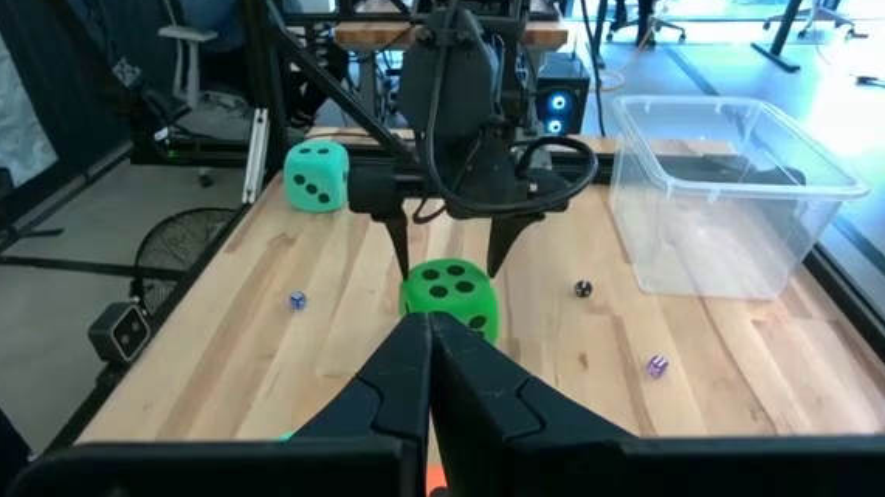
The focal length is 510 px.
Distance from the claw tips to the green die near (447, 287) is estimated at 36 cm.
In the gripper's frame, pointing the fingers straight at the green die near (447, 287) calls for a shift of 4 cm right and 14 cm down.
